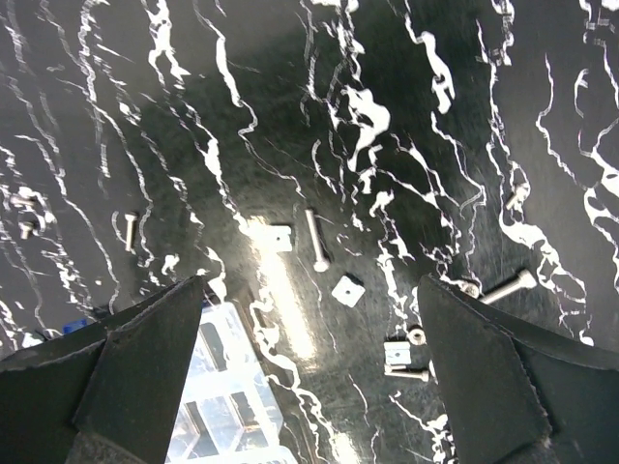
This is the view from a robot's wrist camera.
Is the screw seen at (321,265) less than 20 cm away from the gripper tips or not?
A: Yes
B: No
A
